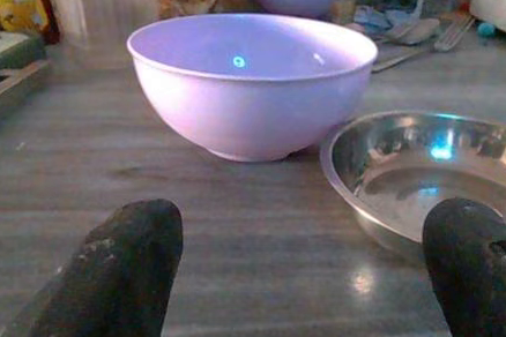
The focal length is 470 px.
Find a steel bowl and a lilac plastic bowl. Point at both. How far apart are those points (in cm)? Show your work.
Steel bowl: at (394, 164), depth ~ 25.5 cm
Lilac plastic bowl: at (253, 88), depth ~ 21.5 cm
Gap in the image plane ~ 8.1 cm
Depth gap = 25.5 - 21.5 = 4.0 cm
Total distance = sqrt(gap in the image plane**2 + depth gap**2) = sqrt(8.1**2 + 4.0**2) = 9.0 cm
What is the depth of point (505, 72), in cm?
44.6
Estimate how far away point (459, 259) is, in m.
0.081
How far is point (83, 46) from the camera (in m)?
0.391
